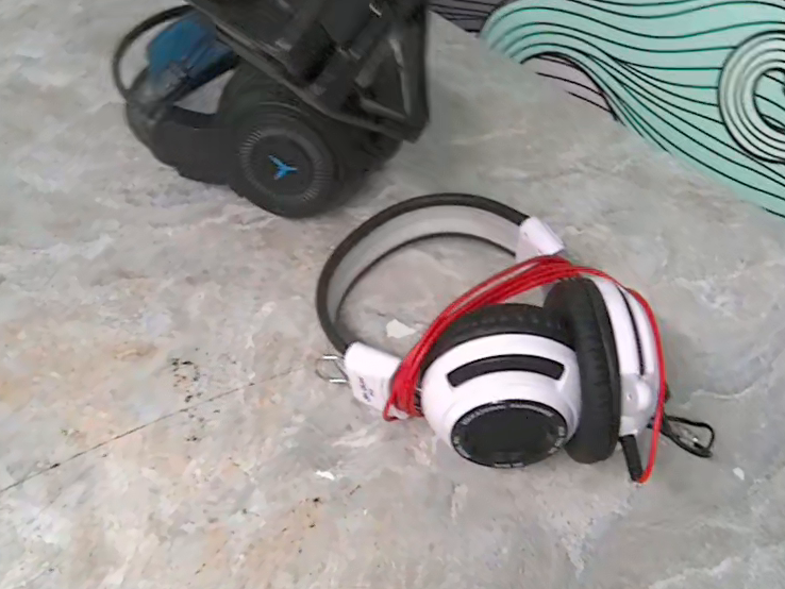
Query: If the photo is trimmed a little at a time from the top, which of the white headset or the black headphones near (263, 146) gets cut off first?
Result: the black headphones
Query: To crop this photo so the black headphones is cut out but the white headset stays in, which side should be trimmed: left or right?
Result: left
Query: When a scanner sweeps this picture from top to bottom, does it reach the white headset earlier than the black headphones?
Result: no
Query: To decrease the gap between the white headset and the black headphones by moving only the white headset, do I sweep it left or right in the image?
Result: left
